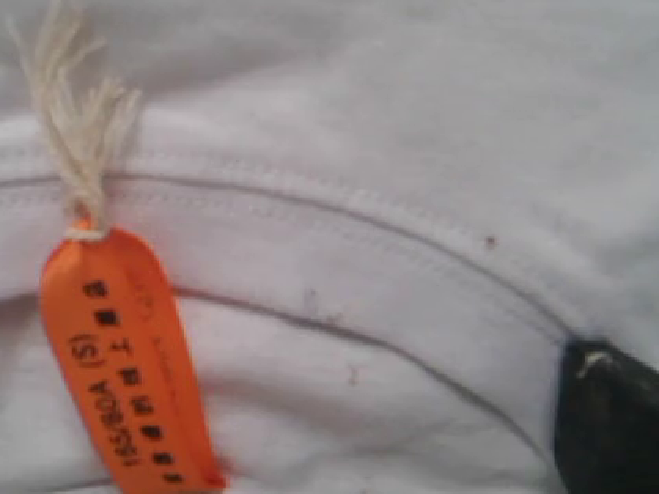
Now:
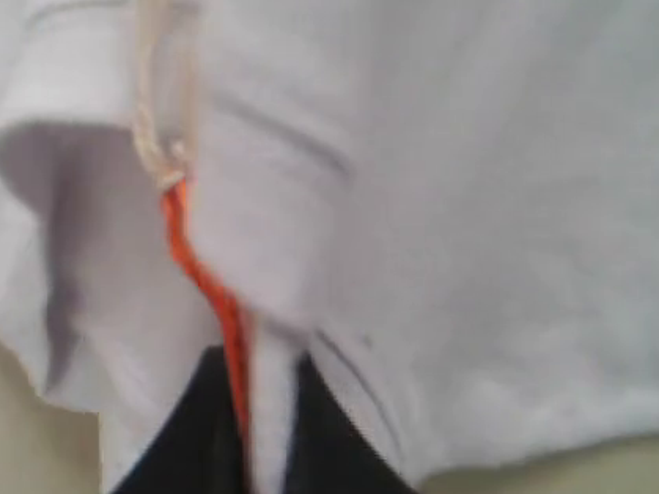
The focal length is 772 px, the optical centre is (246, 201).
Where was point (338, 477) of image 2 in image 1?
on the gripper
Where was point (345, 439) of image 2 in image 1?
on the gripper
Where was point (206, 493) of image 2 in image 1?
on the gripper
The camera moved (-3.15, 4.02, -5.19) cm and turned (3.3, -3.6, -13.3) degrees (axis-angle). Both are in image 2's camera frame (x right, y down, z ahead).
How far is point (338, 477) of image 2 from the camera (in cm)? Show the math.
In image 1: it moves with the camera, so can't triangulate
Depth ~ 8.0 cm
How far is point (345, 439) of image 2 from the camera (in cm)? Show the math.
In image 1: it moves with the camera, so can't triangulate
Depth ~ 8.8 cm
